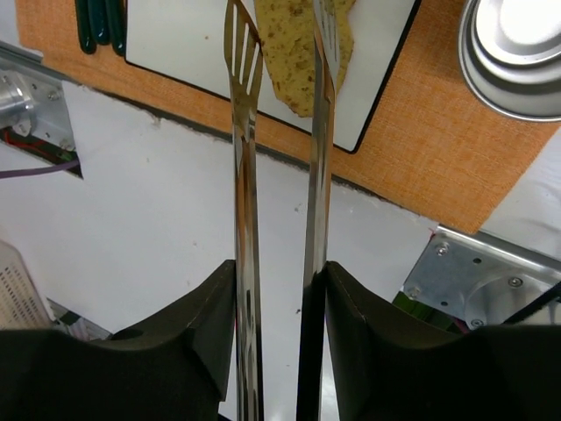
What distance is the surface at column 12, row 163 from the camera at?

Close to 19.3in.

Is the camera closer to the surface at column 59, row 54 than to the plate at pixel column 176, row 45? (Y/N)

N

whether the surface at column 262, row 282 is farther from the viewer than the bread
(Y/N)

Y

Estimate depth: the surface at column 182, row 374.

Around 2.6in.

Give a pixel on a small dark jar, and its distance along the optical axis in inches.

I don't see a small dark jar.

